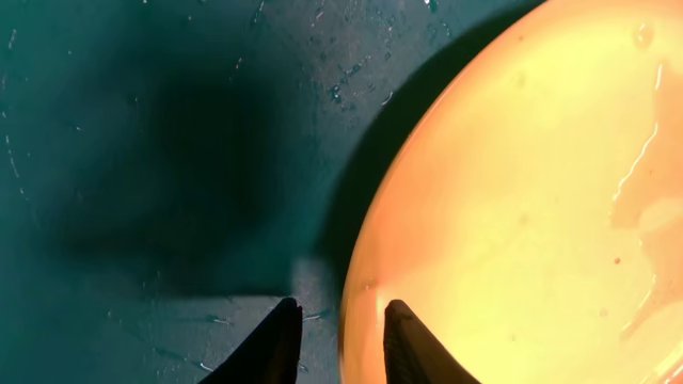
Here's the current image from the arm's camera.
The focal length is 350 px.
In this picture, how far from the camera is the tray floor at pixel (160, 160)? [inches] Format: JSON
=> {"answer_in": 3.5}
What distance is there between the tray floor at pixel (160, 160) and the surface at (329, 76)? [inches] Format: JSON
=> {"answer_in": 1.9}
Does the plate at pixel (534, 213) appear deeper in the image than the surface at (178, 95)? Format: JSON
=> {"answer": true}
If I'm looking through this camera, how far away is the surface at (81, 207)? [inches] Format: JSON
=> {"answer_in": 3.4}
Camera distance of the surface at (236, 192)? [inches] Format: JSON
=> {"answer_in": 3.7}
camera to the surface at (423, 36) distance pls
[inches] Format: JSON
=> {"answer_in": 3.7}
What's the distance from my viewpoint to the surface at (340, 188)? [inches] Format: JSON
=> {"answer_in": 3.9}
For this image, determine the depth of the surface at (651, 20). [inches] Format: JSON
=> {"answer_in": 4.0}
